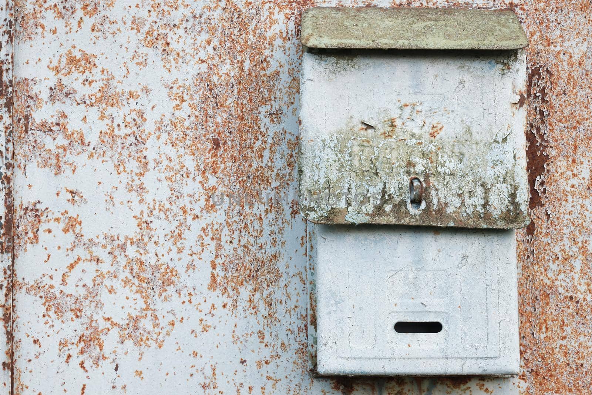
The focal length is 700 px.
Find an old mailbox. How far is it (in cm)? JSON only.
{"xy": [414, 188], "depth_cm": 75.6}
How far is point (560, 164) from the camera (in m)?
0.864
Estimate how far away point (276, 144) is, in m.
0.871
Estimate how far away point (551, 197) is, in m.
0.864
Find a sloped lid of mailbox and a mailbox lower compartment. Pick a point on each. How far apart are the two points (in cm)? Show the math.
Sloped lid of mailbox: pixel (414, 124), depth ≈ 77.0 cm
Mailbox lower compartment: pixel (416, 301), depth ≈ 76.7 cm
Difference across the image ≈ 19.6 cm
Depth difference = 77.0 − 76.7 = 0.3 cm
Straight-line distance = √(difference across the image² + depth difference²) = √(19.6² + 0.3²) = 19.6 cm
